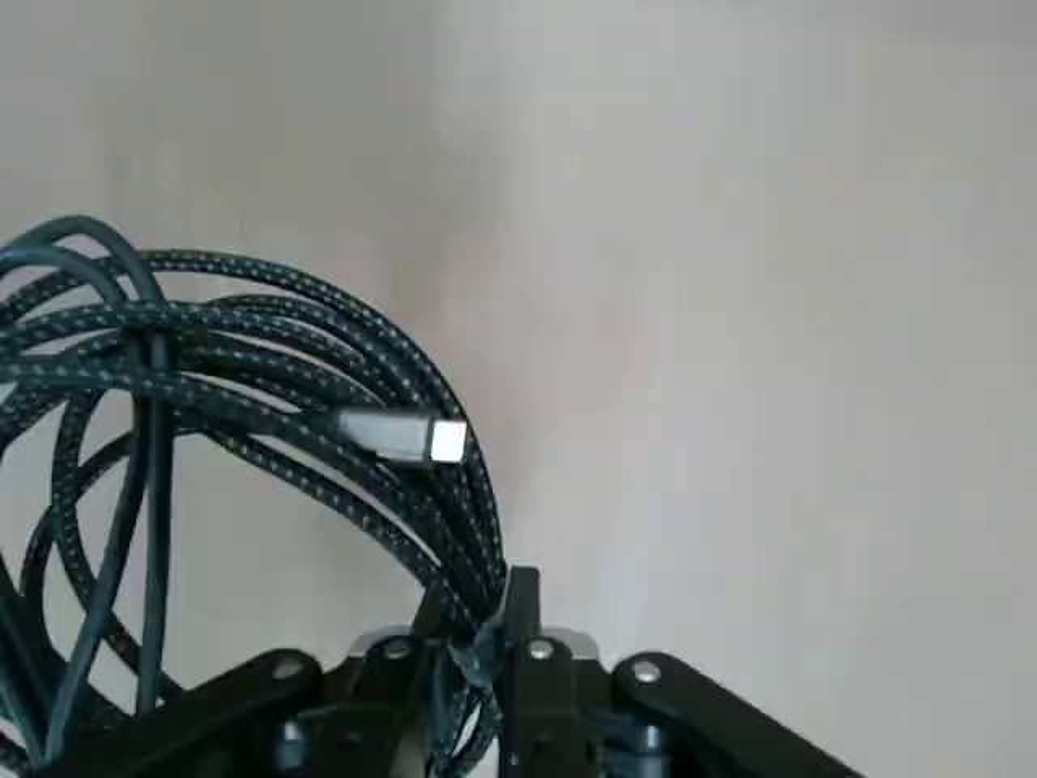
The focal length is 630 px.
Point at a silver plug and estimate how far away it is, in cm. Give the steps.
Position in the image: (410, 438)
Endpoints: (343, 433), (465, 442)
Size in pixels = sqrt((465 - 343)**2 + (442 - 433)**2) = 122 px
Physical size ~ 2.6 cm
Distance from the camera = focal length * physical size / size in pixels = 630 * 2.6 / 122 = 13.4 cm
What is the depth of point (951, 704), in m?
0.404
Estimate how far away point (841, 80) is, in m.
0.296
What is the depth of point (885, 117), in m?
0.302
